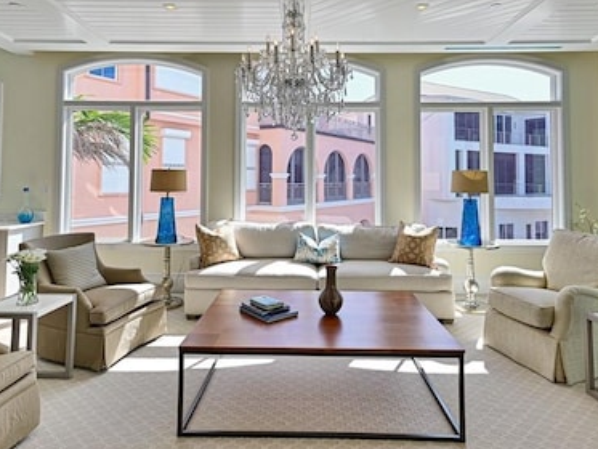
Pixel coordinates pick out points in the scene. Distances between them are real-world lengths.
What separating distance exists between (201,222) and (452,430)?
3979 millimetres

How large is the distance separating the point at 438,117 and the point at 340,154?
4.31 feet

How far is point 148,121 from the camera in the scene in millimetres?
5754

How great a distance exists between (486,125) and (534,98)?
722 millimetres

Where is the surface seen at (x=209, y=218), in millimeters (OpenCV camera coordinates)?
(-1119, -81, 5644)

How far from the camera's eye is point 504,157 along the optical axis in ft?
18.6

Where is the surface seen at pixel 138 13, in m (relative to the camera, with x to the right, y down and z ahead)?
(-1.47, -1.94, 4.07)

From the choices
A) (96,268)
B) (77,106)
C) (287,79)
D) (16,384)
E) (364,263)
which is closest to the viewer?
(16,384)

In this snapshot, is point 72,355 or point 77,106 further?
point 77,106

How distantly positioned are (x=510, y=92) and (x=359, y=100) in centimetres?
191

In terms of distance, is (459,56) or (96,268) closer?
(96,268)

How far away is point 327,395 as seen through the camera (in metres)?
2.89

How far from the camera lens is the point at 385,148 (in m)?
5.57

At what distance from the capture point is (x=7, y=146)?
5574mm

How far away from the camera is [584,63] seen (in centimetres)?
547

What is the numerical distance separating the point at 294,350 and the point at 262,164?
3.66m

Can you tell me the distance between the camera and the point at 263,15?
4.08 m

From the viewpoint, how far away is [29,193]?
18.4 ft

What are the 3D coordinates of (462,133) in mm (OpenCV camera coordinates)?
(2068, -1155, 5673)

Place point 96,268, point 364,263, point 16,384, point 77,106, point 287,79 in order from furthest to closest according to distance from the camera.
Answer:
point 77,106 → point 364,263 → point 96,268 → point 287,79 → point 16,384

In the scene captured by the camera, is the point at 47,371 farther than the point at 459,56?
No

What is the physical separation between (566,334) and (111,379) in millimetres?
3091

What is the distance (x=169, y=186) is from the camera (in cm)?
504
